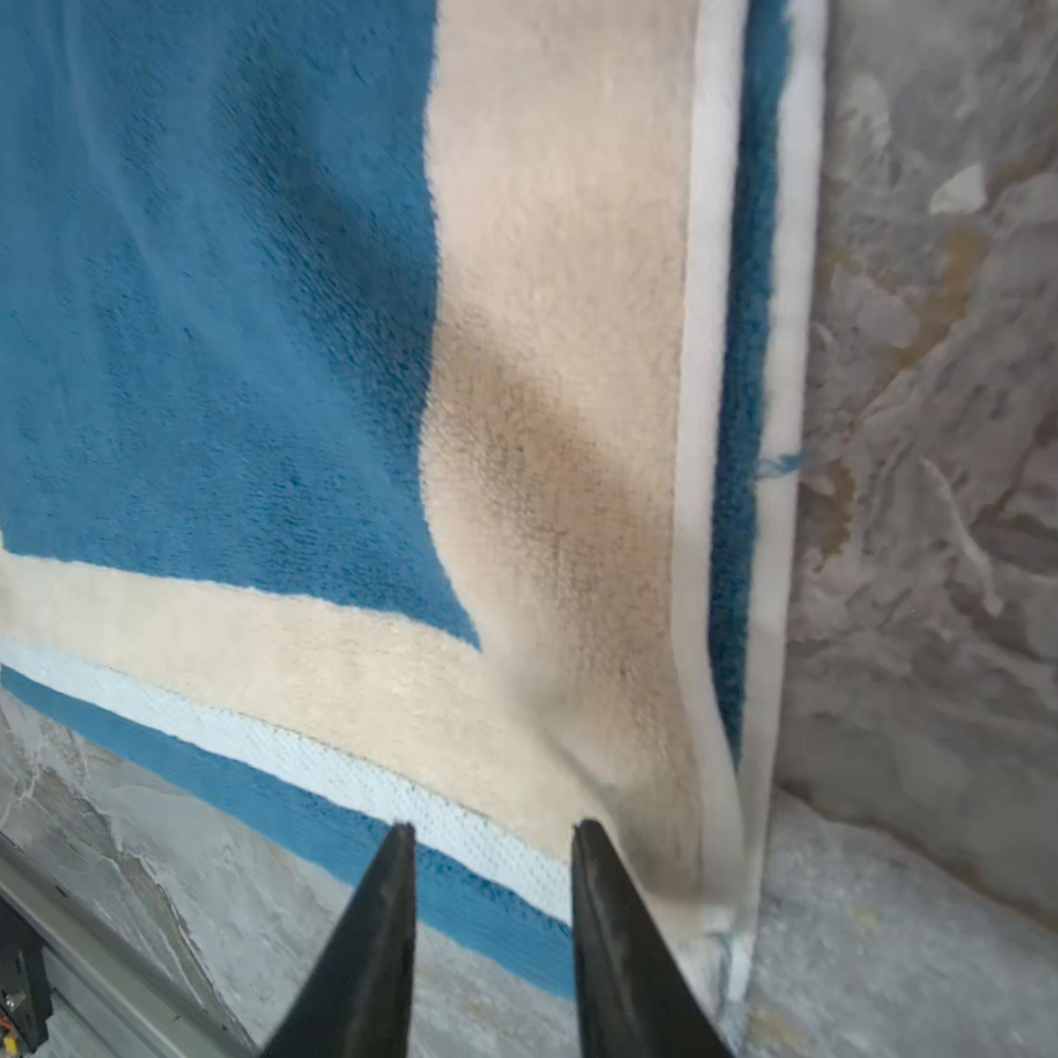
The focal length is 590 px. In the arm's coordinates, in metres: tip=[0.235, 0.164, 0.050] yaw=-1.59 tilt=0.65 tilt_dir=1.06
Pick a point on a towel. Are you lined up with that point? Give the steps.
Towel: pixel (359, 284)
Where the gripper would land, going straight down: (570, 764)
Gap right in the picture ≈ -0.035 m
Gap up in the picture ≈ 0.086 m
Picture right, in the arm's axes = (cos(yaw), sin(yaw)) = (cos(-1.59), sin(-1.59)) = (-0.019, -1.000)
Picture up, in the arm's axes = (-sin(yaw), cos(yaw)) = (1.000, -0.019)
Move = gap right × picture right + gap up × picture up = -0.035 × (-0.019, -1.000) + 0.086 × (1.000, -0.019) = (0.087, 0.033) m
Target = tip + move = (0.235, 0.164) + (0.087, 0.033) = (0.322, 0.197) m
Distance to move = √(0.087² + 0.033²) = 0.093 m
Lined up (within 0.02 m)? 0.093 ≥ 0.02, so no
